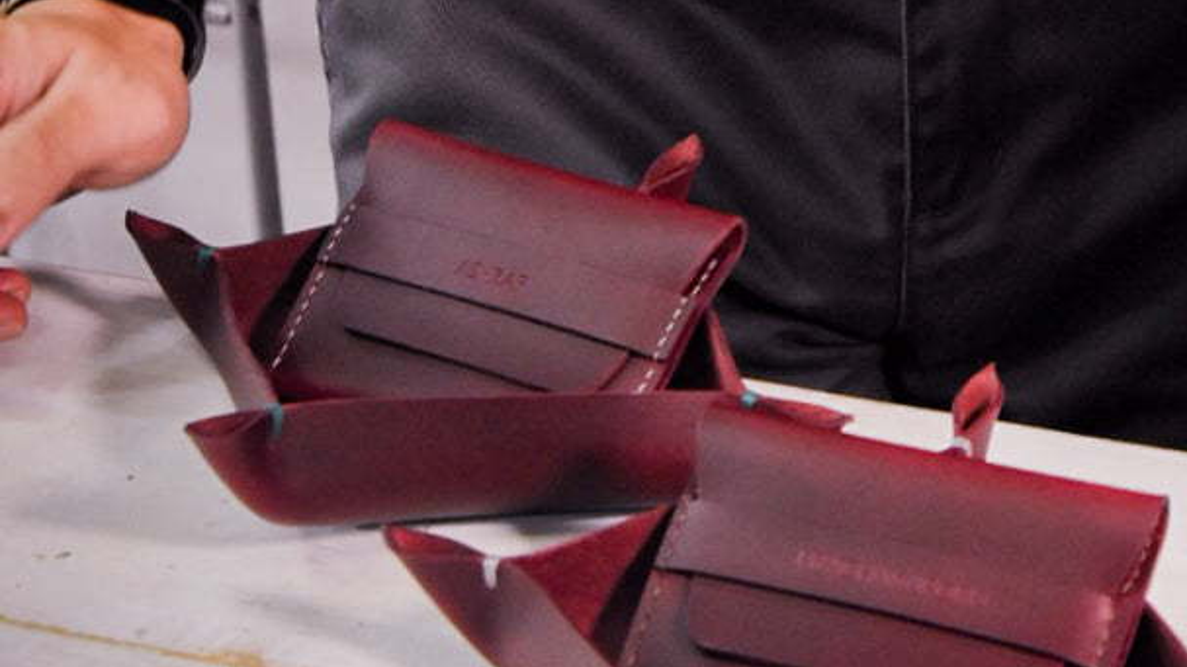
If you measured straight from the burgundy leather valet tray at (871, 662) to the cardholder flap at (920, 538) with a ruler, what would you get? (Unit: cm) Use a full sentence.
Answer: The distance separating the burgundy leather valet tray at (871, 662) and the cardholder flap at (920, 538) is roughly 3.1 centimetres.
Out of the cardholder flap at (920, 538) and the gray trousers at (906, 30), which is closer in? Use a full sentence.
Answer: Looking at the cardholder flap at (920, 538) and the gray trousers at (906, 30), what sits nearer the lens is the cardholder flap.
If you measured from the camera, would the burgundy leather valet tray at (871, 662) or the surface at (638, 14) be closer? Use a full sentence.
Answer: Out of the burgundy leather valet tray at (871, 662) and the surface at (638, 14), closest to the camera is the burgundy leather valet tray at (871, 662).
